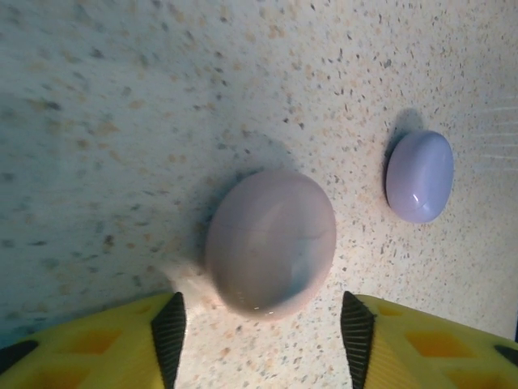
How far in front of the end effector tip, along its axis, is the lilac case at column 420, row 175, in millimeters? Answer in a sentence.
Looking down the gripper's axis, the fingertips are behind the lilac case at column 420, row 175 by 72 millimeters.
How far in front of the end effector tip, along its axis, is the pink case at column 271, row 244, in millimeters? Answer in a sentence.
Looking down the gripper's axis, the fingertips are behind the pink case at column 271, row 244 by 6 millimeters.
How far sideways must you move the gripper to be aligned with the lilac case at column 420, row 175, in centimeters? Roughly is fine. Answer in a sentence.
Laterally, the lilac case at column 420, row 175 lies away from the gripper tips by 8 centimeters right.
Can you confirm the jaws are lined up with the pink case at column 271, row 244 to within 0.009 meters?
No.
